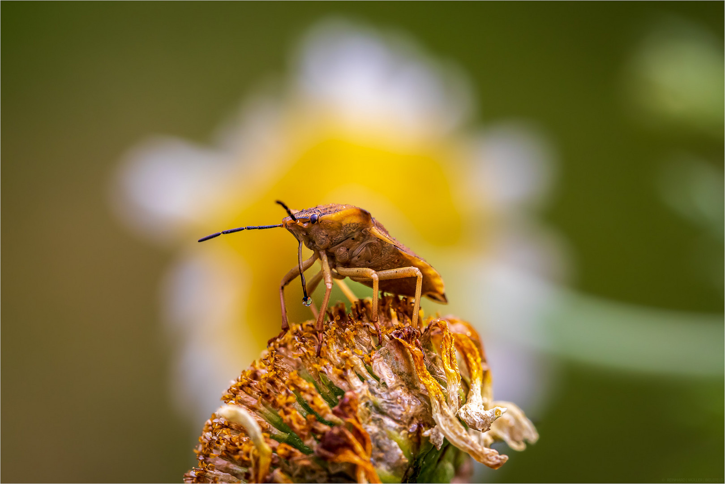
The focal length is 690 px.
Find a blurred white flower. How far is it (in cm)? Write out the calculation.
Location: (362, 162)
Endpoints: (130, 227), (551, 176)
Size in pixels = √((551 - 130)² + (227 - 176)²) = 424 px
True size ≈ 3.8 cm
Depth = focal length · true size / size in pixels = 690 · 3.8 / 424 = 6.2 cm
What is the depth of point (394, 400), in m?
0.030
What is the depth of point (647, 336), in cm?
5.4
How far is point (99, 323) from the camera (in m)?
0.084
